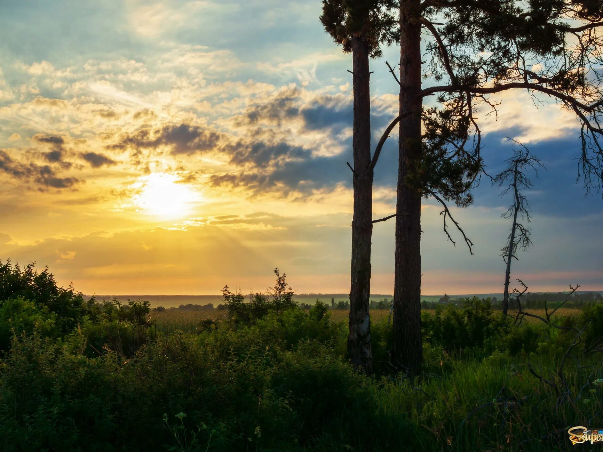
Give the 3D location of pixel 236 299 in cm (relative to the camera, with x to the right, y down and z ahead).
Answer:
(-231, 262, 1777)

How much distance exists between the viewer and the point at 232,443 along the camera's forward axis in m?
5.84

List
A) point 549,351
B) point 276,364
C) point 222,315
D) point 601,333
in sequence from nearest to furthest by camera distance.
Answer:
point 276,364 → point 549,351 → point 601,333 → point 222,315

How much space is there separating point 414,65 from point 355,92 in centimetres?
159

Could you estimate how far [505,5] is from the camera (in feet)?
39.4

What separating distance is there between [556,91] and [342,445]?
9.86 metres

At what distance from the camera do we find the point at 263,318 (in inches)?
583

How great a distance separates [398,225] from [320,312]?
3.98m

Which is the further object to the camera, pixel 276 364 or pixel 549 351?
pixel 549 351

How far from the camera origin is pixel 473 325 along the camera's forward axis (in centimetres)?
1538

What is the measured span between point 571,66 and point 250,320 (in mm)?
12055

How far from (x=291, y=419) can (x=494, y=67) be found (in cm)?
1008

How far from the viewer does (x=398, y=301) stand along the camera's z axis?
1159cm

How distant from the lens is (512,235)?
21842mm

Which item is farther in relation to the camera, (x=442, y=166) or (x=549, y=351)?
(x=549, y=351)

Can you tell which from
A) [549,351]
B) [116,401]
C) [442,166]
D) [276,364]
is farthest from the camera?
[549,351]

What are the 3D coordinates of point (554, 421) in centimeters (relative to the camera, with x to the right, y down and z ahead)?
(313, 242, 603)

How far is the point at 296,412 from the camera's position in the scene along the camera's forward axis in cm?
646

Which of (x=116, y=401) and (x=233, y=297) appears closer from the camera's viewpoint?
(x=116, y=401)

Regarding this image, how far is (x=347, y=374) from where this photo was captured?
722 cm

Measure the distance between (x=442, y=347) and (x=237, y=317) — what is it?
23.0 feet

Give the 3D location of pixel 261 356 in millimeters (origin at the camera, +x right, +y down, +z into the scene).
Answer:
(-731, 2412, 9170)

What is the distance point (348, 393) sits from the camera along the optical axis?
702cm
